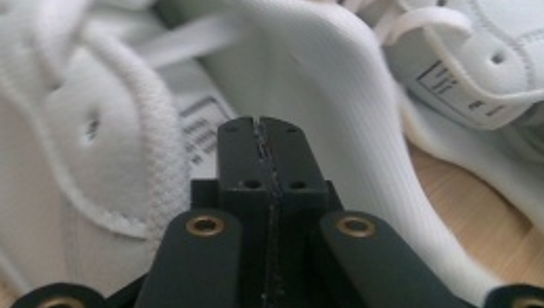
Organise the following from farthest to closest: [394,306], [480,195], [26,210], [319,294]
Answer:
[480,195] → [26,210] → [319,294] → [394,306]

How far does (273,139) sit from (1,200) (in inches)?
2.94

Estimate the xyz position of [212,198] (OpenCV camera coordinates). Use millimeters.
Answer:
(-12, 9, 93)

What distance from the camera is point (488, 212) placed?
248 millimetres

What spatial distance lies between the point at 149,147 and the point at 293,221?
0.034 meters

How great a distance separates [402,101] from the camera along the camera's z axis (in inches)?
8.84

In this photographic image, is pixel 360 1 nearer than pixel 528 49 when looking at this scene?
No

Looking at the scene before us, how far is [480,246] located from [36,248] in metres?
0.204

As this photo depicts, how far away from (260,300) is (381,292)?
3.1 centimetres

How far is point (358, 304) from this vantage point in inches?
2.49

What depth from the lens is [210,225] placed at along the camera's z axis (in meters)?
0.079

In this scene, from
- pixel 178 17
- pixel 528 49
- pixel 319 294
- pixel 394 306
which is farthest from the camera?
pixel 528 49

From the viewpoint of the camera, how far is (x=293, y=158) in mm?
99

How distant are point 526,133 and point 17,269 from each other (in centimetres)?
25.4

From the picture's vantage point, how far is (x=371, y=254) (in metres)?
0.072

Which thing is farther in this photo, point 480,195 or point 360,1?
point 480,195

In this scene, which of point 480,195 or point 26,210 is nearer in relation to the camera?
point 26,210

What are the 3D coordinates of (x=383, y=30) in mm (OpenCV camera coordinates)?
(49, -54, 207)

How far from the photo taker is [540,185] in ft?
0.829

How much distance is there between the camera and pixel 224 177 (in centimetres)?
8.9

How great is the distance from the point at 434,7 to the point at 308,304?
147 mm

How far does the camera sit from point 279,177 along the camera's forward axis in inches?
3.58

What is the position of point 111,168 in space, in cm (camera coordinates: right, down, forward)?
(-3.5, 0.3, 9.7)
